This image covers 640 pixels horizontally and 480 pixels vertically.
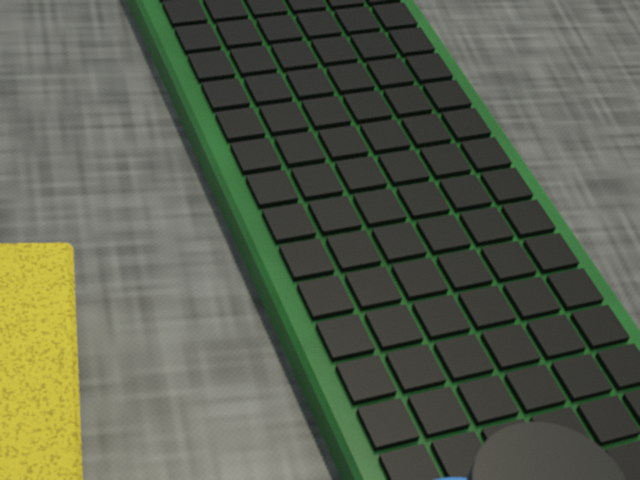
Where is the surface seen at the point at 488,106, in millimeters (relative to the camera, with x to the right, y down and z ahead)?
(76, -60, 564)

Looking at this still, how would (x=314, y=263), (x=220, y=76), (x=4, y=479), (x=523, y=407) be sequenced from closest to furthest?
(x=4, y=479) → (x=523, y=407) → (x=314, y=263) → (x=220, y=76)

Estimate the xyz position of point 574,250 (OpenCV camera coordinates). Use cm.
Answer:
(10.0, 0.4, 48.8)

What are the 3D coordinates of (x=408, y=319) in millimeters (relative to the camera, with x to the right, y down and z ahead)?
(32, 28, 446)

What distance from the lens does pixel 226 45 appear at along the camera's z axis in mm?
540

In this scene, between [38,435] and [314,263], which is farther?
[314,263]

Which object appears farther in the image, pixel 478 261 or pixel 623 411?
pixel 478 261

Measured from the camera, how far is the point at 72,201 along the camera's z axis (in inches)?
19.04

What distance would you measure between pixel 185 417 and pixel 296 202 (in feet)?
0.335

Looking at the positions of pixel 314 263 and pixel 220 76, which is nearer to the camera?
pixel 314 263

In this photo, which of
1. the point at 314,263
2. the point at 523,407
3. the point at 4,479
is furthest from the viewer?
the point at 314,263

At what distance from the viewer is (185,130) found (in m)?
0.518

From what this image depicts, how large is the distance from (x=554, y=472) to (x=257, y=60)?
1.096ft

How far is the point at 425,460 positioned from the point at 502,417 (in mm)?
35

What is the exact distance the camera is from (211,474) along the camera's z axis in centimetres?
40.8

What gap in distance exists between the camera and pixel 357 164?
0.498 m

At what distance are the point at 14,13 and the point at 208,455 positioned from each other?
0.247 metres

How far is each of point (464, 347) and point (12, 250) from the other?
161mm

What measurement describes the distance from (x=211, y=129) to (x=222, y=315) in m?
0.087

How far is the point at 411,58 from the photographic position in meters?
0.552

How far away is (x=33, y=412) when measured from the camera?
1.259 feet

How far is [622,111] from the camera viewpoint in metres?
0.577

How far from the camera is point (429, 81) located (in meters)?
0.545
